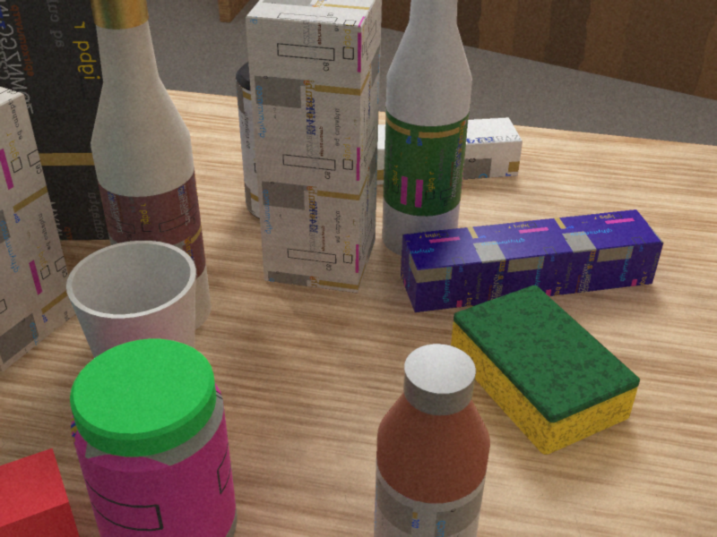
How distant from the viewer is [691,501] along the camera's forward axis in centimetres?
48.4

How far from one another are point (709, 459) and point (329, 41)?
33.6cm

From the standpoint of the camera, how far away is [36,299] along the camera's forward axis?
22.36 inches

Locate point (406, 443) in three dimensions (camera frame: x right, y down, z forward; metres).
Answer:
(0.021, 0.076, 0.370)

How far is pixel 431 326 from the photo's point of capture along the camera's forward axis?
0.602 metres

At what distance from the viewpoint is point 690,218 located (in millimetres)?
713

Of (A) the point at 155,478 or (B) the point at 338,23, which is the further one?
(B) the point at 338,23

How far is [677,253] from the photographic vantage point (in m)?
0.674

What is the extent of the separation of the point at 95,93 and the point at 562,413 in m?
0.382

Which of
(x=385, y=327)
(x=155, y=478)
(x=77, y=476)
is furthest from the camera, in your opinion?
(x=385, y=327)

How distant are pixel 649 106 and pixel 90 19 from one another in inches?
98.61

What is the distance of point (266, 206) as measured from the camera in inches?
23.58

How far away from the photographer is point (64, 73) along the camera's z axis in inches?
23.41

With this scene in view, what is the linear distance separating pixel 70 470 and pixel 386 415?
0.215 metres

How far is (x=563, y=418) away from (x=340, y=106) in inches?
9.18

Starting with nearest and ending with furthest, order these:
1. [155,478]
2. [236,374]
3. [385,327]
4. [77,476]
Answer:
[155,478], [77,476], [236,374], [385,327]

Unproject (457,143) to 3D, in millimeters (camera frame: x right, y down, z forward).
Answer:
(71, -89, 613)

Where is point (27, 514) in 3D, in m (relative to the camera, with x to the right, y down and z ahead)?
(-0.164, 0.122, 0.426)

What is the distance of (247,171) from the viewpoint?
682 millimetres

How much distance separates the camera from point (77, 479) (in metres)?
0.492

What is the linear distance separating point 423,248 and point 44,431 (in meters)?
0.277
